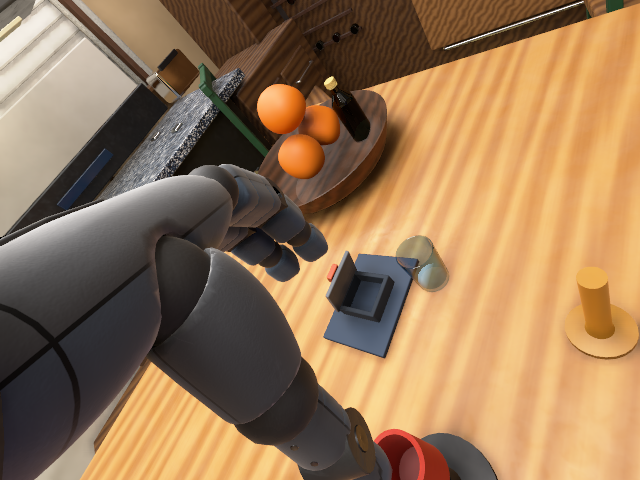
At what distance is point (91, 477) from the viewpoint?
0.80m

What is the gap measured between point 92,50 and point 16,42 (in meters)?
0.40

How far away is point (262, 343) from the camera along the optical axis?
75 millimetres

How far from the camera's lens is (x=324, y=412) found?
3.57 inches

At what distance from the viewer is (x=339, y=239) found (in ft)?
2.52

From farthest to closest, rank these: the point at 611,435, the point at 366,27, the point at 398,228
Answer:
the point at 366,27
the point at 398,228
the point at 611,435

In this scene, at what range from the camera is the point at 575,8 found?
152.7 cm

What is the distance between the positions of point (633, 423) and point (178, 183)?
0.49 metres

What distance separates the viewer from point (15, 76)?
203.3 cm

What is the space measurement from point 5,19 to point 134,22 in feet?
4.06

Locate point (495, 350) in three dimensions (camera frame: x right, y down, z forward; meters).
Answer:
(0.235, 0.148, 0.466)

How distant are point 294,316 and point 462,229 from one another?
365 mm

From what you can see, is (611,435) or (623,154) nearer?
(611,435)

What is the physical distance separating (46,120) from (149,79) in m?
0.62

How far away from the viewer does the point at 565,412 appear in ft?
1.28

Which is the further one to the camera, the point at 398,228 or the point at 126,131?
the point at 126,131

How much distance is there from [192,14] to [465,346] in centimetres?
244.3

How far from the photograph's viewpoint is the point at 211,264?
73 millimetres

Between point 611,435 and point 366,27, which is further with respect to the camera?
point 366,27

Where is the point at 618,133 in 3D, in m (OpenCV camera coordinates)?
(0.461, -0.164, 0.537)

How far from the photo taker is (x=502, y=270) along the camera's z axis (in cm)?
52.1

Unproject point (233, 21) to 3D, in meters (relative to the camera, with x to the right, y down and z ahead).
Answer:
(-0.507, -1.281, 2.041)

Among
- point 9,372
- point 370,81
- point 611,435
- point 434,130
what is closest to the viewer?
point 9,372
